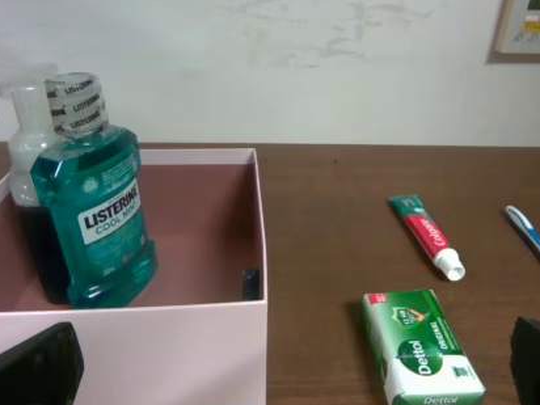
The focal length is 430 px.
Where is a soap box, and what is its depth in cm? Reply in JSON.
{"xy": [429, 376], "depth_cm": 25.5}
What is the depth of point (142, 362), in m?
0.225
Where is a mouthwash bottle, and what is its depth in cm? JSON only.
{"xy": [85, 169], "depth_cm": 26.2}
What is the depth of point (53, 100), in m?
0.248
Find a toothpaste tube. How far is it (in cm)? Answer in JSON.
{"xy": [406, 203], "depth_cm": 46.4}
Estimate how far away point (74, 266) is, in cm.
29.0
